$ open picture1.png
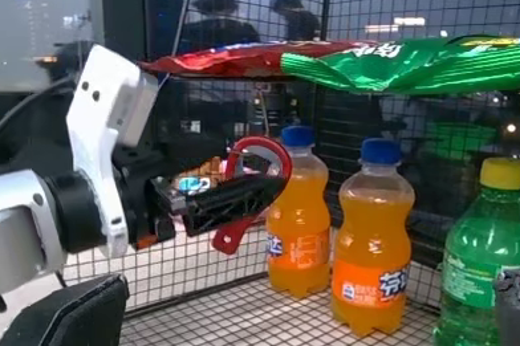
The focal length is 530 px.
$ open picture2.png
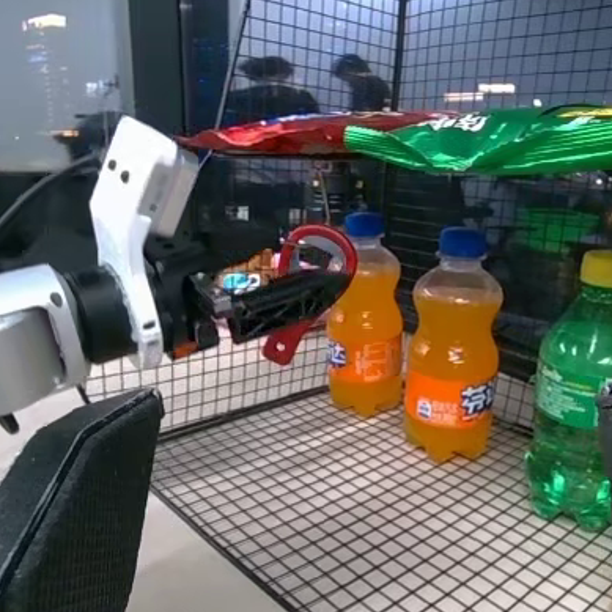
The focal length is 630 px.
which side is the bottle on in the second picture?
right
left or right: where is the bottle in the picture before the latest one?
right
